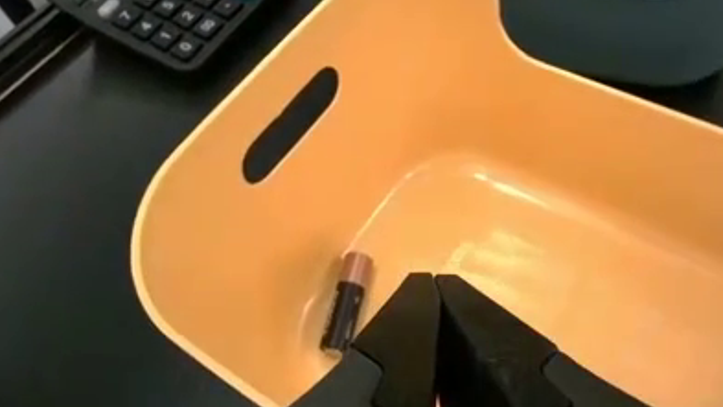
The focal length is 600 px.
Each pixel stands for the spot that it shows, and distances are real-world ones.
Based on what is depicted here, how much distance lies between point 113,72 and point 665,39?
35.8 cm

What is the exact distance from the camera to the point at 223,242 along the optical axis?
22.6 cm

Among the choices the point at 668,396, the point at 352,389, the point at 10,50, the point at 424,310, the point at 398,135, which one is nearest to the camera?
the point at 352,389

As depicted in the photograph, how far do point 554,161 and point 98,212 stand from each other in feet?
0.860

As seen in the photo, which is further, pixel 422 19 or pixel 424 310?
pixel 422 19

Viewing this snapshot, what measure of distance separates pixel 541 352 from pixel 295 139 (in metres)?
0.196

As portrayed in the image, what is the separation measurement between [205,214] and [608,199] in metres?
0.193

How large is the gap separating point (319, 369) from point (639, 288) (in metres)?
0.157

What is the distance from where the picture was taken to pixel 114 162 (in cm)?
37.8

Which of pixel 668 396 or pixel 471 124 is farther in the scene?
pixel 471 124

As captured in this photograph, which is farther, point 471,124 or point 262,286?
point 471,124

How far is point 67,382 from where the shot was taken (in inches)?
11.77

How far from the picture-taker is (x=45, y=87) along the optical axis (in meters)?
0.428

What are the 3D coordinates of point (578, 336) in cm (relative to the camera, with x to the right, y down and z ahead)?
(10.0, 6.1, 27.1)

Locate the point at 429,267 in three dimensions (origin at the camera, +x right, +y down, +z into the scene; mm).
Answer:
(34, 32, 300)

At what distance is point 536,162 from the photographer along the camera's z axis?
303mm

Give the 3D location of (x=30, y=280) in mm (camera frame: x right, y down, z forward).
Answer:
(-185, 43, 337)

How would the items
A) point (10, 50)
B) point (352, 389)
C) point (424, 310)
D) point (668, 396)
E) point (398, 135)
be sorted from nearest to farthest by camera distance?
point (352, 389), point (424, 310), point (668, 396), point (398, 135), point (10, 50)

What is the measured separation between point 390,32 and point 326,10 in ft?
0.122

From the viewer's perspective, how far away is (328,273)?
300 mm

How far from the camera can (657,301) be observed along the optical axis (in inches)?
10.79

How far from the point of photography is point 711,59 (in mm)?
325

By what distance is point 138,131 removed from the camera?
0.391m
